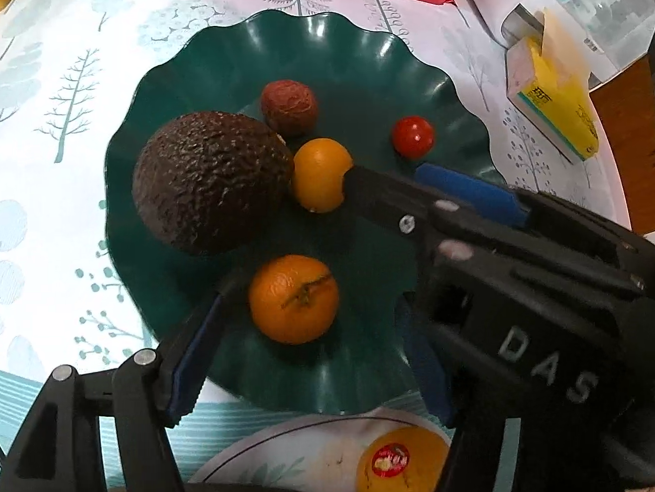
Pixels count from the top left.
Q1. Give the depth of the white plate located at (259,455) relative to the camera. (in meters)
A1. 0.129 m or so.

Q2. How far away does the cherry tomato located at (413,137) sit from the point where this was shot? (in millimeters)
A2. Looks like 172 mm.

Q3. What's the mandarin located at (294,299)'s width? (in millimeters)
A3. It's about 39 mm across.

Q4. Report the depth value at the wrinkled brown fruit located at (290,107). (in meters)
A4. I'd estimate 0.147 m.

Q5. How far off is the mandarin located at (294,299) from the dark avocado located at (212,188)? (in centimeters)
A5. About 5.3 cm, straight-line.

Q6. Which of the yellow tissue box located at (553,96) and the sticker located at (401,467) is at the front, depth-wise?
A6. Pretty sure it's the sticker.

